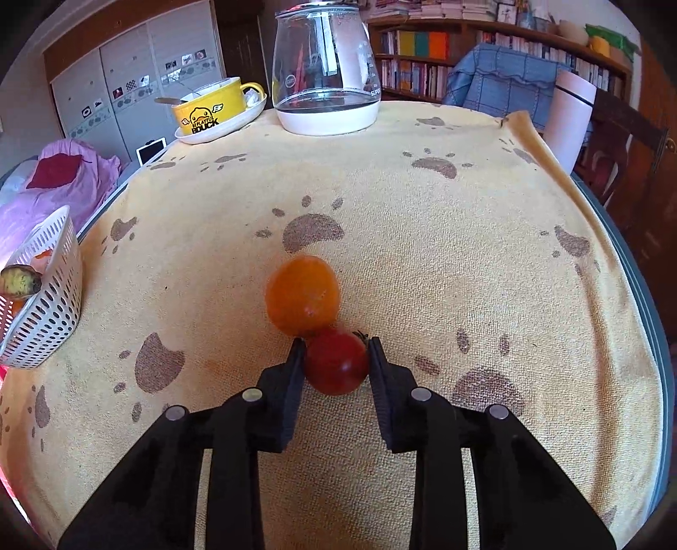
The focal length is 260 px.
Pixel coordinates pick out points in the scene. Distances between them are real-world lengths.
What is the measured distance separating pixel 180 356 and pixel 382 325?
0.119 m

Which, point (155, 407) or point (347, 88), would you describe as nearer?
point (155, 407)

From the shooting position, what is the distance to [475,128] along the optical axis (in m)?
0.297

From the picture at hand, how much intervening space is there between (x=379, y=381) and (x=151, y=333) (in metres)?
0.149

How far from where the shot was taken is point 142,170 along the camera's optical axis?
297 mm

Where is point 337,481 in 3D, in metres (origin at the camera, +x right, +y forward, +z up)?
(0.000, 0.088, -0.088)

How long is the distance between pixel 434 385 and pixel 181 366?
0.454 feet

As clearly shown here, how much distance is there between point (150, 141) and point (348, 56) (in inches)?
47.71

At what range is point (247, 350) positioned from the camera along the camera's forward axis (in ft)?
0.433

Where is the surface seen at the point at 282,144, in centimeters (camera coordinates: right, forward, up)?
(-6.7, 28.9, 16.7)

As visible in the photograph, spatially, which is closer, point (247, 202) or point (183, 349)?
point (183, 349)

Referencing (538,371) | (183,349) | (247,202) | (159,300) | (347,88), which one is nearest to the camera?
(538,371)

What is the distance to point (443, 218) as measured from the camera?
18.4cm

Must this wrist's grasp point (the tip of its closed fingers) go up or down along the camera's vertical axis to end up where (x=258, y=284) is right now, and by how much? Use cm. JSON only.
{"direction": "up", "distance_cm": 3.3}

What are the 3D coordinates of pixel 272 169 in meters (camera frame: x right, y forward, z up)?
(-0.065, 0.244, 0.112)

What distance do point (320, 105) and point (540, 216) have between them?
27.4 centimetres

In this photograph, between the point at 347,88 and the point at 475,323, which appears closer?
the point at 475,323

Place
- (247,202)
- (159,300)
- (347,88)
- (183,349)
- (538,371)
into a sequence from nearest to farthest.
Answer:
(538,371) < (183,349) < (159,300) < (247,202) < (347,88)

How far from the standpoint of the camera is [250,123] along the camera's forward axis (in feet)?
1.191

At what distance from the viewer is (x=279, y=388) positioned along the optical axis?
81 mm

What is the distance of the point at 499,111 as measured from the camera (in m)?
0.717

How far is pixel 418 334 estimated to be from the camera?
0.131m

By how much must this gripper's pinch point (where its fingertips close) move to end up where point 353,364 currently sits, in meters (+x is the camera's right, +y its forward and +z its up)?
(0.006, -0.027, 0.002)

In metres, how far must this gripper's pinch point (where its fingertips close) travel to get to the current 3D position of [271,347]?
0.035

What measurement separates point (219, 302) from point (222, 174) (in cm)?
16.3

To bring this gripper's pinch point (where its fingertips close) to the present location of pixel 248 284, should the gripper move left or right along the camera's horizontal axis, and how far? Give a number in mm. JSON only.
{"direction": "left", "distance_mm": 57}

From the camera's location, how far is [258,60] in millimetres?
3522
